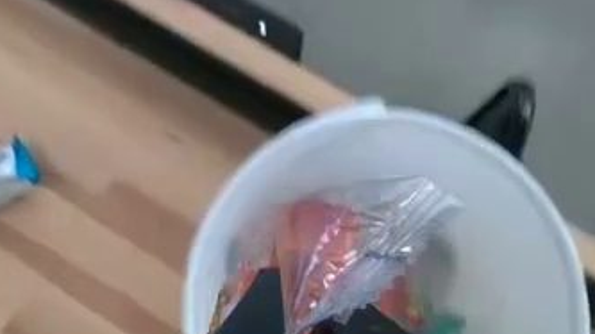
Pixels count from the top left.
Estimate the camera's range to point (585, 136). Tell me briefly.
1.26 m, roughly.

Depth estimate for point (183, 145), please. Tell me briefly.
0.34 m.

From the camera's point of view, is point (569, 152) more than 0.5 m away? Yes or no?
yes

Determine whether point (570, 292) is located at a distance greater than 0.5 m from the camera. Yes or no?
no

